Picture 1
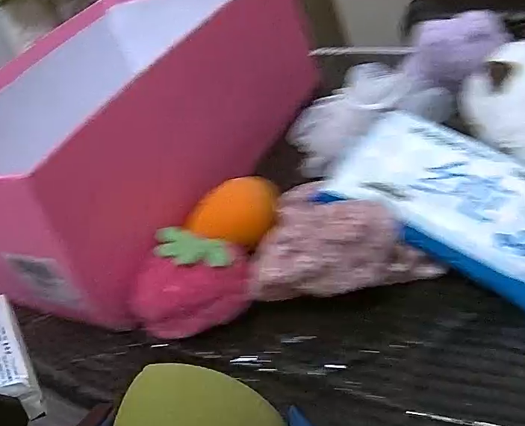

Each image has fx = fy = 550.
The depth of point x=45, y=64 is 454 mm.
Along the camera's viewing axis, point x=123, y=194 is 278 mm out.
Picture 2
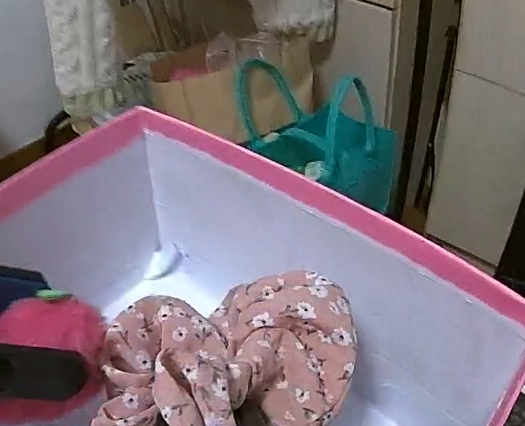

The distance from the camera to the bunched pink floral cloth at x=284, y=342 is 155 mm.
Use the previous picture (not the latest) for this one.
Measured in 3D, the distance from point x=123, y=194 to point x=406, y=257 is 142 mm.
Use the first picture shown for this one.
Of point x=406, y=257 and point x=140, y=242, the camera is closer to point x=406, y=257.
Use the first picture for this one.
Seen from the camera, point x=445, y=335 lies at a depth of 230 mm.
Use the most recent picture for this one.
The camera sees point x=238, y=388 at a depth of 132 mm.
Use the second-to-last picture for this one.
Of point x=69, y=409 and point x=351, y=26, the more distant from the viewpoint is point x=351, y=26.
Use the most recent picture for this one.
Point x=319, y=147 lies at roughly 967 mm from the camera.
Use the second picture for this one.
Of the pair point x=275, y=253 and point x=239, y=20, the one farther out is point x=239, y=20.
